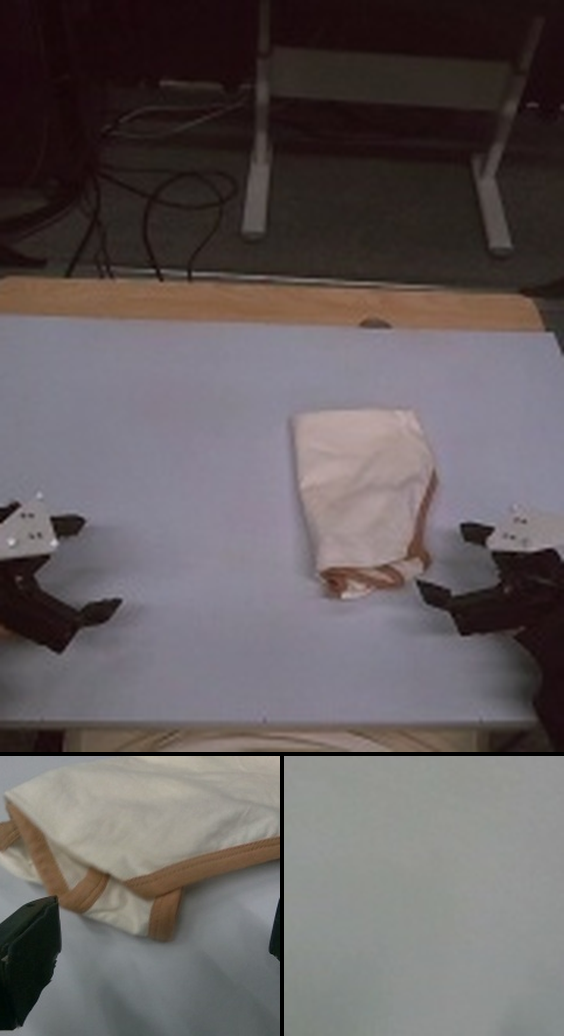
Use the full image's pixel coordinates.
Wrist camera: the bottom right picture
1. farther from camera: pixel column 499, row 963 or pixel column 557, row 823?
I think pixel column 557, row 823.
2. I need the actual distance from pixel column 298, row 1011 to pixel column 430, row 757, not the on-screen one. In mm, please.
About 119 mm apart.
3. dist pixel column 557, row 823 to pixel column 499, row 963? In mm, please.
Best guess: 67 mm.
4. Estimate the camera's range to pixel column 351, row 988. In mm, please.
Maybe 148 mm.
5. Estimate the distance from the camera to pixel column 313, row 777. In mm, please.
I'd estimate 202 mm.
6. i need the depth for pixel column 430, row 757
In mm, please.
Approximately 219 mm.
7. Depth of pixel column 298, row 1011 from the viewer? In mm, please.
141 mm from the camera.
8. Judging from the image, how far is pixel column 473, row 973 from pixel column 351, row 988? In mm, please.
About 35 mm, straight-line.
